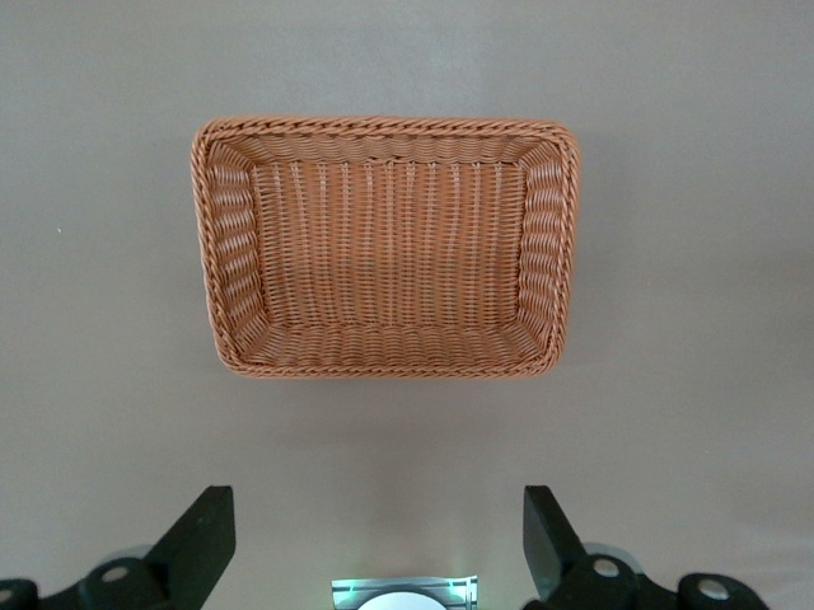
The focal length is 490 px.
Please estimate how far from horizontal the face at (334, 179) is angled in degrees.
1
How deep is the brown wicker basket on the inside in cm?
5.9
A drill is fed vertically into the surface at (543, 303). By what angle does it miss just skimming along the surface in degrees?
16
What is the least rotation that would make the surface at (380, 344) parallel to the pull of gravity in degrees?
20
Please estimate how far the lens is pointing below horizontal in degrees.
74
